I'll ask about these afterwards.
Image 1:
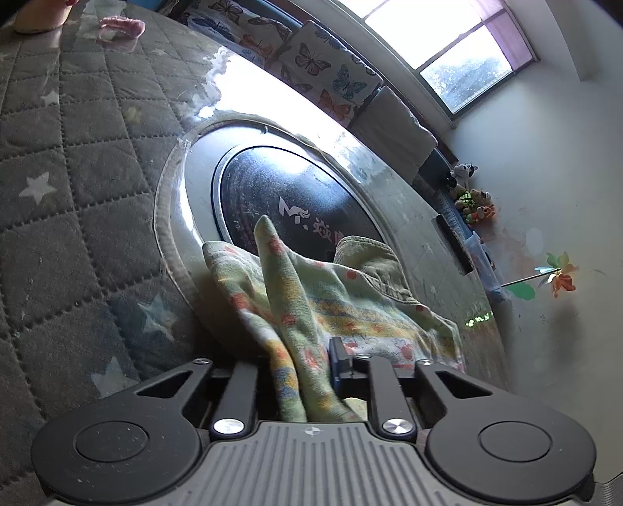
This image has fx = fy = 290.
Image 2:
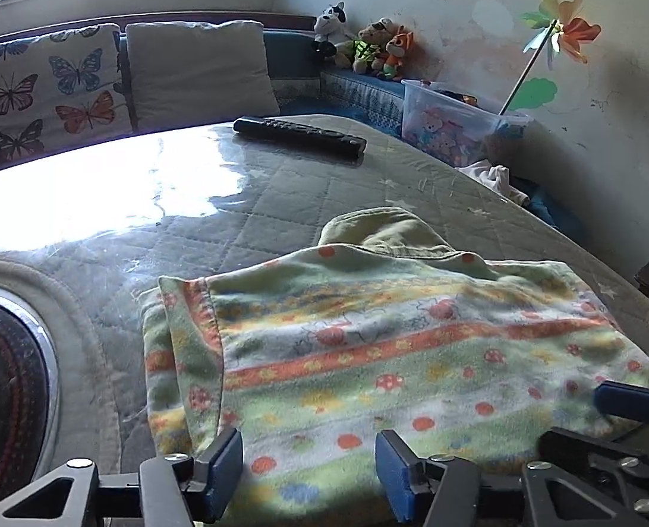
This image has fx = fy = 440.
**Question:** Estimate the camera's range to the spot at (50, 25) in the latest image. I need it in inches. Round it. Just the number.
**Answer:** 65

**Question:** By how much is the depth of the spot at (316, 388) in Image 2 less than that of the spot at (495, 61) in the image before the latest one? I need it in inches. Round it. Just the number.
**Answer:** 66

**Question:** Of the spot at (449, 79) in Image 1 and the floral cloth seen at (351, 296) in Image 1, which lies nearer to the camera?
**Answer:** floral cloth seen at (351, 296) in Image 1

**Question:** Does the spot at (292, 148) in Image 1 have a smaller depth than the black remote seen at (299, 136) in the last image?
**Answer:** yes

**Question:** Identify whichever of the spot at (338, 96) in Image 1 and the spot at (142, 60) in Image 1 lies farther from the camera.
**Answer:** spot at (338, 96) in Image 1

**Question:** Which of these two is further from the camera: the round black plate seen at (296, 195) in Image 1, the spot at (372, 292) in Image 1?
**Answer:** round black plate seen at (296, 195) in Image 1

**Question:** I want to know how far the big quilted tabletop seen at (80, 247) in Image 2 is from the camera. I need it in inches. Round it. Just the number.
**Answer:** 11

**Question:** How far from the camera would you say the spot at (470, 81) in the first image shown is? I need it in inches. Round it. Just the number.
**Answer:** 84

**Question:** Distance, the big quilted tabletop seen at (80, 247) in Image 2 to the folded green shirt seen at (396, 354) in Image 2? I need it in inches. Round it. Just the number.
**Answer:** 9

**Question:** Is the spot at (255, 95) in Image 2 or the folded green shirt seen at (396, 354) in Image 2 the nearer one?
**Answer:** folded green shirt seen at (396, 354) in Image 2

